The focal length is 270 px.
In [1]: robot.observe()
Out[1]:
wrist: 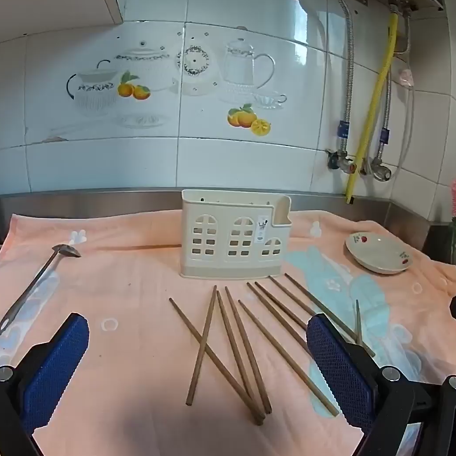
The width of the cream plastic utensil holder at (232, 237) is 19 cm.
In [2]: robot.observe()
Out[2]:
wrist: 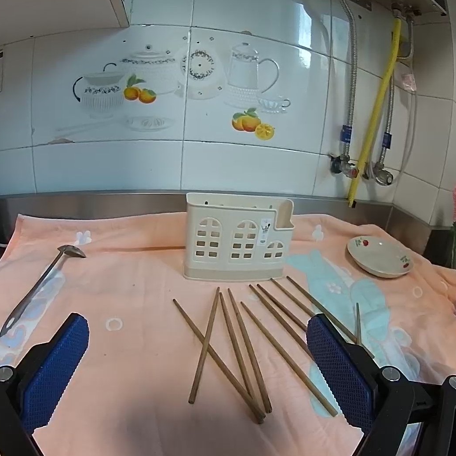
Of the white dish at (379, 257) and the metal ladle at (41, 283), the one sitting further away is the white dish.
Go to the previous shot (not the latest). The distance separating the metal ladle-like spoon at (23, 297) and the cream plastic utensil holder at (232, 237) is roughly 36 cm.
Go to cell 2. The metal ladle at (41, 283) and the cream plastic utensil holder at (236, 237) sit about 35 cm from each other.
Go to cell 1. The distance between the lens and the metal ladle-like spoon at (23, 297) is 36 cm.
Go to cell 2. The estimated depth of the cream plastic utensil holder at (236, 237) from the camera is 45 cm.
